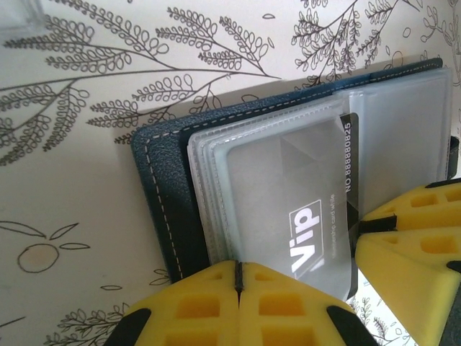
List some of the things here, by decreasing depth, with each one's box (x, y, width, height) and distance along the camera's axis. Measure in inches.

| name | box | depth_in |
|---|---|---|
| clear plastic object | [337, 68, 115, 149] | 4.9 |
| clear plastic object | [188, 97, 163, 202] | 3.5 |

